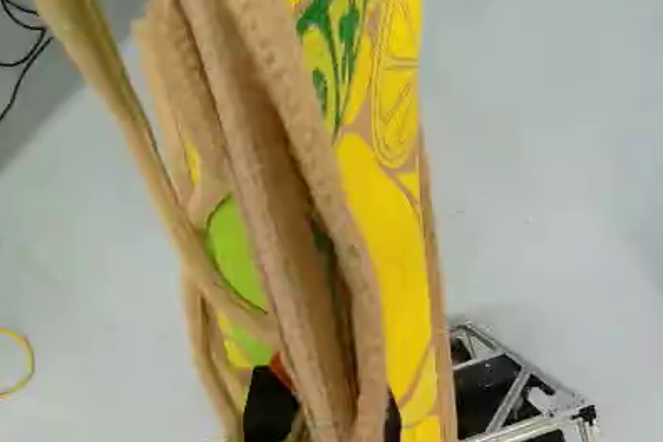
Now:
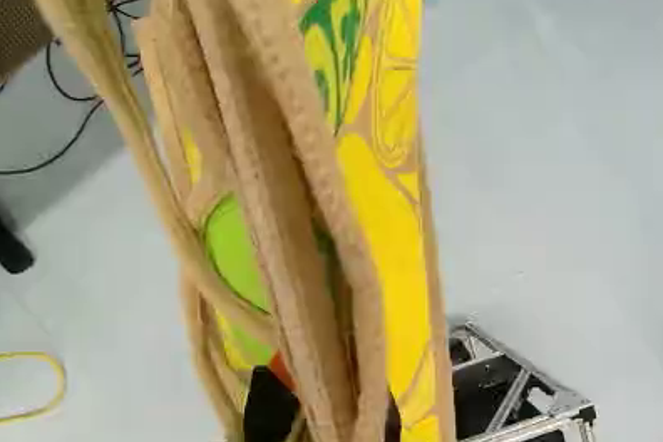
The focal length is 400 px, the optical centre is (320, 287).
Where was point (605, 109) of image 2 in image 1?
[550, 10]
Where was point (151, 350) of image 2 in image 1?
[114, 316]
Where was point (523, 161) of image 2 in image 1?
[471, 75]
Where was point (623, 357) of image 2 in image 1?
[603, 272]
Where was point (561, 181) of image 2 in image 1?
[514, 92]
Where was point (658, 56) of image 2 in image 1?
out of view
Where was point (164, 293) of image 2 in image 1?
[120, 255]
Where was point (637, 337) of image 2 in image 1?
[614, 249]
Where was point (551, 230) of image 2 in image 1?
[510, 144]
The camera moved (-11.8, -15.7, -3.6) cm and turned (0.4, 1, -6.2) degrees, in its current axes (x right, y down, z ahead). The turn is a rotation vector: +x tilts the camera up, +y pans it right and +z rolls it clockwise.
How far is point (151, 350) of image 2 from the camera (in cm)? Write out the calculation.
Same point in image 1: (114, 316)
Lens distortion: small
Without the rotation = (114, 316) rotated by (-0.4, -1, 6.2) degrees = (103, 296)
Parallax in y = 296 - 350 = -54 px
Pixels from centre = 296 - 287 = 9 px
Depth = (focal length × move down - pixels from centre × move ahead) / parallax = (400 × (-15.7) - 9 × (-3.6)) / (-54) = (-6280 - (-32.4)) / (-54) = -6247.6 / (-54) = 115.7 cm
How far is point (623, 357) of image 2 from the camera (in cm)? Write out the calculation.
Same point in image 1: (603, 272)
Lens distortion: small
Without the rotation = (603, 272) rotated by (-0.4, -1, 6.2) degrees = (592, 305)
Parallax in y = 305 - 357 = -52 px
Pixels from centre = 305 - 287 = 18 px
Depth = (focal length × move down - pixels from centre × move ahead) / parallax = (400 × (-15.7) - 18 × (-3.6)) / (-52) = (-6280 - (-64.8)) / (-52) = -6215.2 / (-52) = 119.5 cm
